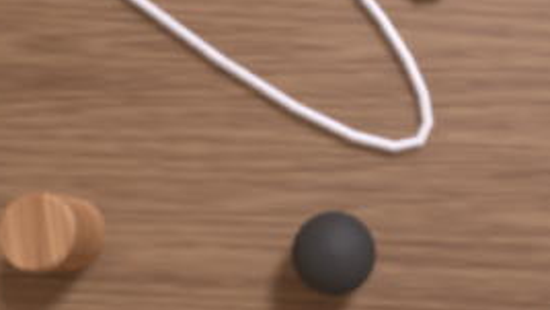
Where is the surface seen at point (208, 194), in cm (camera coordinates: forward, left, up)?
(26.4, 2.9, -1.8)

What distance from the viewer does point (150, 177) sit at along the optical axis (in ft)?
0.880

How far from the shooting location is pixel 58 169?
274 mm

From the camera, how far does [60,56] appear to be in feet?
0.928

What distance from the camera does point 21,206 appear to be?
9.40 inches

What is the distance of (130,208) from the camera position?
26.7cm

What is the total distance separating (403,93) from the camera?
26.0 cm

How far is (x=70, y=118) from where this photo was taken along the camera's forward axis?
0.277m

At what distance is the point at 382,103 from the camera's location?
0.261 meters

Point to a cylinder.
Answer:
(50,233)

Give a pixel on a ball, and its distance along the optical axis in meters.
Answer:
[333, 253], 0.217 meters
